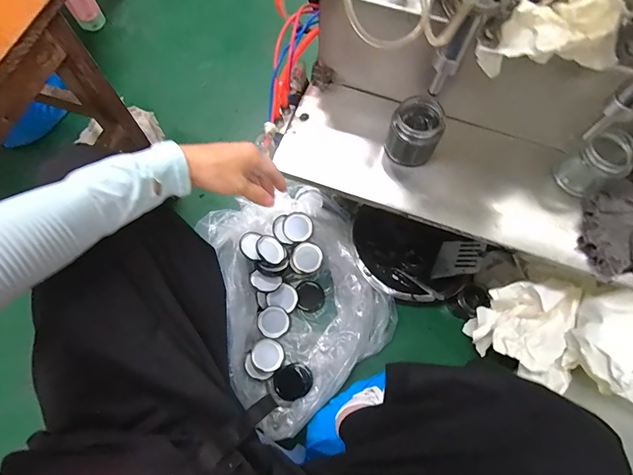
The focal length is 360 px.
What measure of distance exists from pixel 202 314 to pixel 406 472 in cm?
30.2

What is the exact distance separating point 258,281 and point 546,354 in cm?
51.1

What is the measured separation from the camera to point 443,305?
30.29 inches

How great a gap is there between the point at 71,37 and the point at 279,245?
46.7cm

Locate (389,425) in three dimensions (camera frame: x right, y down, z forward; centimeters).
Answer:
(8.6, 22.5, 42.7)

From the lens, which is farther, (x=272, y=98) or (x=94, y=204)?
(x=272, y=98)

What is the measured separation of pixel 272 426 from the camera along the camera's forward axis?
0.647 m

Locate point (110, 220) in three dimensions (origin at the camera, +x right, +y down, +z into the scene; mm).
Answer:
(-191, -15, 333)

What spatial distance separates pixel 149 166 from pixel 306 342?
1.614 ft

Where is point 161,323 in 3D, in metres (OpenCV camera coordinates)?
(-0.176, 0.098, 0.402)

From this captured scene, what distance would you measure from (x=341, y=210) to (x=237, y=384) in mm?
408

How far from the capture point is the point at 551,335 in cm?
56.3

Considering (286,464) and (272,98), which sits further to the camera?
(272,98)

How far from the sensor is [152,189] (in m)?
0.346

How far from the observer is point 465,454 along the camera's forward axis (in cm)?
34.1

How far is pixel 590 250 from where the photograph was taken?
0.467 m

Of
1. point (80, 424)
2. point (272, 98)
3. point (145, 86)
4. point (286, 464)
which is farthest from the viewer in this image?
point (145, 86)

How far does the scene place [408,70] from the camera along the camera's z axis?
0.546 m

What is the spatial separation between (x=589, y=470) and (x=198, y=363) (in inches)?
15.37

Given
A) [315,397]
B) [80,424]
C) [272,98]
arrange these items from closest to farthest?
[80,424] < [272,98] < [315,397]

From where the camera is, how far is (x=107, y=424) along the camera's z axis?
36.1 cm

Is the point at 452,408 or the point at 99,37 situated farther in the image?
the point at 99,37

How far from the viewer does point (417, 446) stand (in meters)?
0.371
